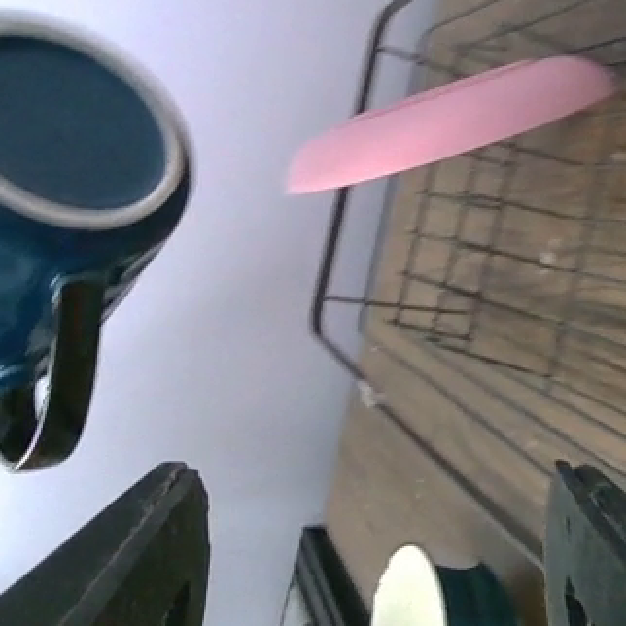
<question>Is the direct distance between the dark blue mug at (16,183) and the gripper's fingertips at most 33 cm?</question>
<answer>Yep.</answer>
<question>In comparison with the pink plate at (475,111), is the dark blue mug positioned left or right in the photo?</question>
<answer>left</answer>
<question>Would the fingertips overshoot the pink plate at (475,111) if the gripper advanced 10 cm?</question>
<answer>Nope.</answer>
